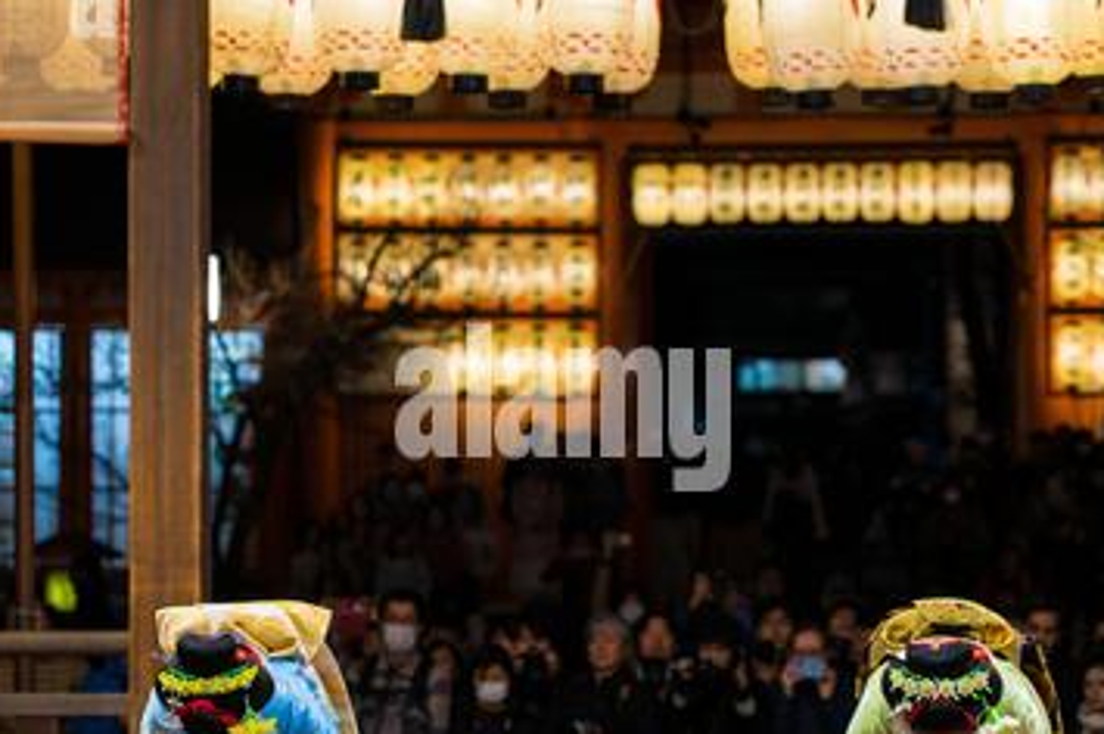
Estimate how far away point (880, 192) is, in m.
16.406
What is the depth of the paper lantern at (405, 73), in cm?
1157.8
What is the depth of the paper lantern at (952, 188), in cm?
1645.3
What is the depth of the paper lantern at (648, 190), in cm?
1660.9
